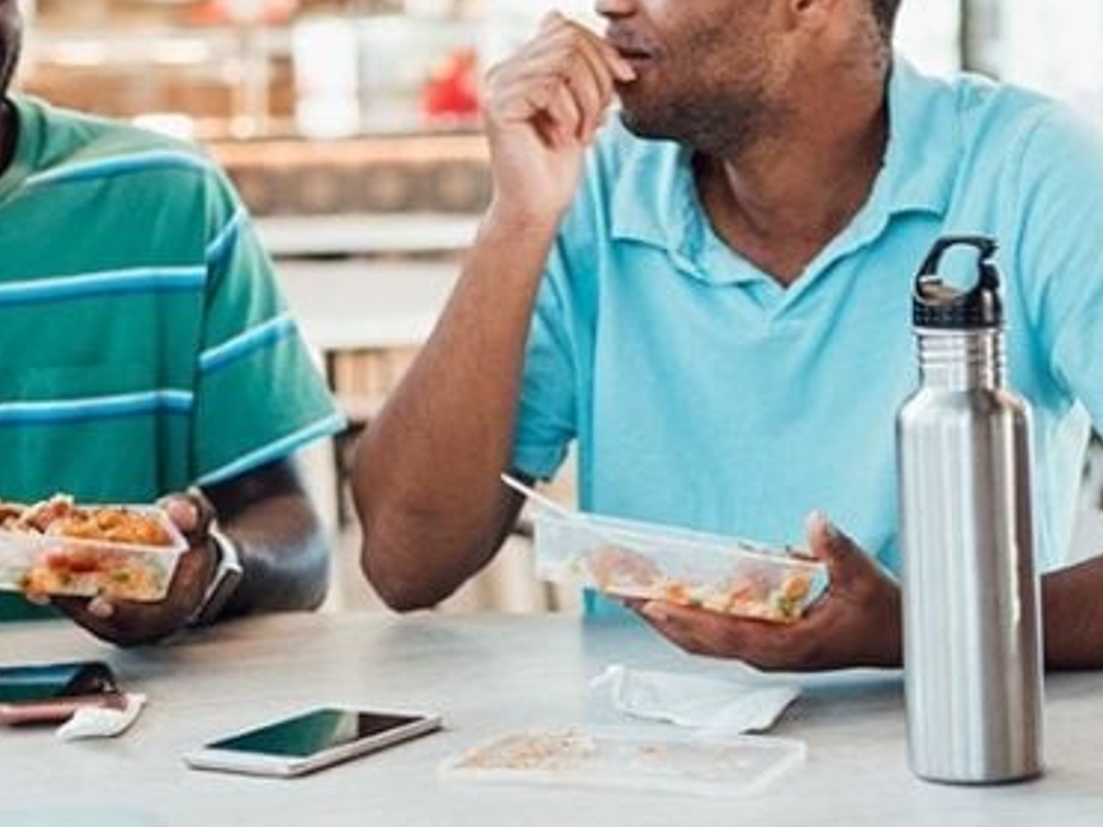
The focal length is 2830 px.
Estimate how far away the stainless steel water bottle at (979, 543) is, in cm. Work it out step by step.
Opposite edges: (958, 232), (979, 788)
Real size ~ 30.6 cm
Size in pixels = sqrt((979 - 958)**2 + (788 - 232)**2) = 556 px
Distance = focal length * real size / size in pixels = 2830 * 30.6 / 556 = 155.8 cm
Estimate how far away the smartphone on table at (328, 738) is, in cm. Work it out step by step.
Opposite edges: (186, 762), (440, 722)
Real size ~ 15.2 cm
Size in pixels = sqrt((440 - 186)**2 + (762 - 722)**2) = 257 px
Distance = focal length * real size / size in pixels = 2830 * 15.2 / 257 = 167.4 cm
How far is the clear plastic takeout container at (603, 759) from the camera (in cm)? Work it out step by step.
Opposite edges: (466, 749), (795, 770)
Real size ~ 18.9 cm
Size in pixels = sqrt((795 - 466)**2 + (770 - 749)**2) = 330 px
Distance = focal length * real size / size in pixels = 2830 * 18.9 / 330 = 162.1 cm
